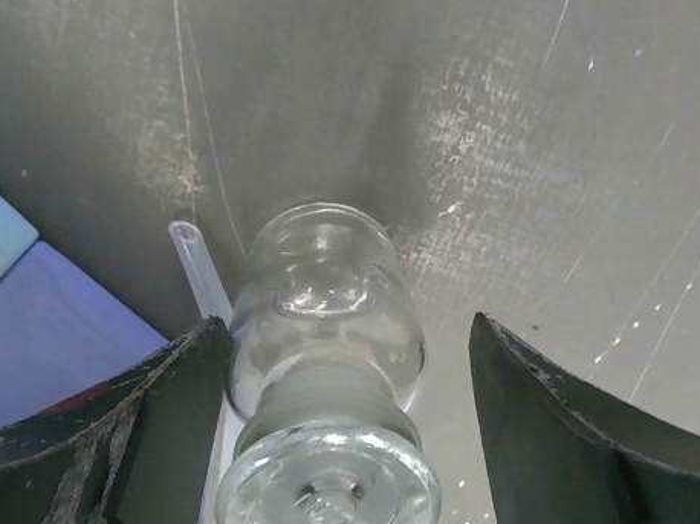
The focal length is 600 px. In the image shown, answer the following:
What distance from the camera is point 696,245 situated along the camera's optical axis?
0.18 meters

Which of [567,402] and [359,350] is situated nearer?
[567,402]

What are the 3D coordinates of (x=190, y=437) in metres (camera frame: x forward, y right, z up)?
(0.117, -0.031, -0.034)

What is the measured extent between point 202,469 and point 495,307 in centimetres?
10.5

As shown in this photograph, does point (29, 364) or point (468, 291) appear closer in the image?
point (29, 364)

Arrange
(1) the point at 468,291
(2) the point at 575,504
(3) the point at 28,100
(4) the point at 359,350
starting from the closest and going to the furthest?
(2) the point at 575,504 < (4) the point at 359,350 < (3) the point at 28,100 < (1) the point at 468,291

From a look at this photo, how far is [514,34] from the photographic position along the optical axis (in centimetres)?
15.3

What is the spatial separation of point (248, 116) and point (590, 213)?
0.341 feet

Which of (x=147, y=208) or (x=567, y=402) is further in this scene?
(x=147, y=208)

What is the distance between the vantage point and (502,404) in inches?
4.63

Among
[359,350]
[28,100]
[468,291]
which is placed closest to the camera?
[359,350]

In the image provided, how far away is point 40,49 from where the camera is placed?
14.8cm

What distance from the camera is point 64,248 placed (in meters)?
0.17

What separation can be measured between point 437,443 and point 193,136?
13.5 centimetres

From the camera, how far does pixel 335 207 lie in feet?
0.56

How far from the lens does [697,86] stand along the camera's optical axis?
16.2cm

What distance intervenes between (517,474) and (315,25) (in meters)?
0.11

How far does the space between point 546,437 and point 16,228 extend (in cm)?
13.8

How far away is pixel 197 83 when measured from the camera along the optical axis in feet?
0.51

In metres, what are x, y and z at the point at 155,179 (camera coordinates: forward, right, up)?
(0.165, -0.053, 0.023)

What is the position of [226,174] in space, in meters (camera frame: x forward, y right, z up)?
(0.166, -0.034, 0.024)

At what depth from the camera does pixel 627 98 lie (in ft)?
0.53

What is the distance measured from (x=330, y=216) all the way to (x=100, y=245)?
0.07 meters
